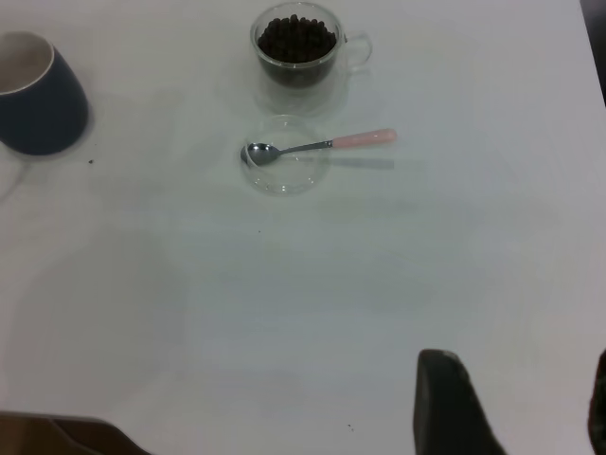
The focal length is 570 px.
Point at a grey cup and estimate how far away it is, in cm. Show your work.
Location: (38, 96)
Edge pixels: (45, 39), (45, 155)
Size in pixels = 155 - 39 = 116 px
Actual size: about 10.7 cm
Distance from the camera = focal length * actual size / size in pixels = 570 * 10.7 / 116 = 52.6 cm
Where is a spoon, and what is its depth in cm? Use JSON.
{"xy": [327, 145], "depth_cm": 56.5}
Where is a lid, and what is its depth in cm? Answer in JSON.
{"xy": [285, 172], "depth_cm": 55.6}
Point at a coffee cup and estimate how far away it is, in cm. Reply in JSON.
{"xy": [296, 48], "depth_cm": 54.2}
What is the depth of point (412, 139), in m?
0.573
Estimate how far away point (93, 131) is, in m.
0.585
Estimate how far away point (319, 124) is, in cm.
58.5
